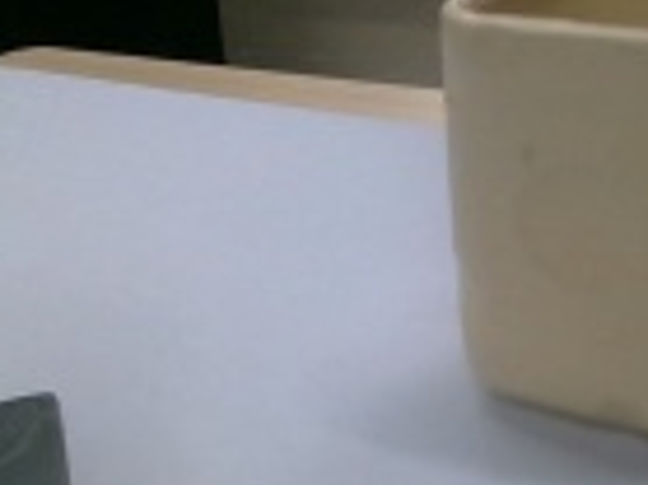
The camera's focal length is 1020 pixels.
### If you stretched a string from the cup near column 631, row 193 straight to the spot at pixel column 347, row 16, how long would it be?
1.578 metres.

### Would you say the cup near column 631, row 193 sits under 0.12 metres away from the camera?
No.

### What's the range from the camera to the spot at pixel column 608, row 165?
0.222 metres.

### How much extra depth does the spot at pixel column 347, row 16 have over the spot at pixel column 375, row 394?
1.464 metres.

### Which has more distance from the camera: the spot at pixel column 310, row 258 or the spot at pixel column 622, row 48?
The spot at pixel column 310, row 258.

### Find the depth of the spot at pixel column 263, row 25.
1.861 metres.

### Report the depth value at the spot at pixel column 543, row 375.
0.261 metres.

